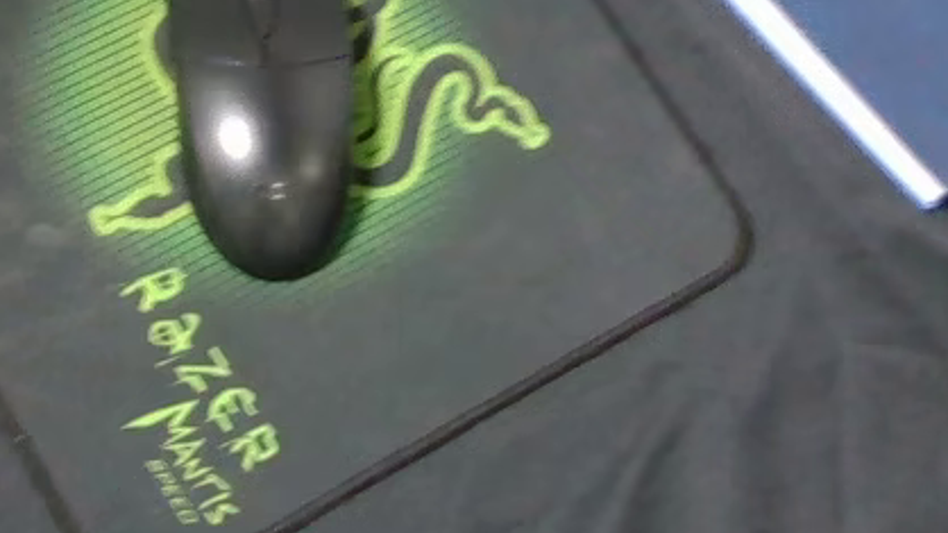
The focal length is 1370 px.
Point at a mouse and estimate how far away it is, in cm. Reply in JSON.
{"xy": [255, 30], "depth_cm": 41.9}
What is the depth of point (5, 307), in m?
0.421
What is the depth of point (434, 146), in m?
0.456
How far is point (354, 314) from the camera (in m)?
0.438
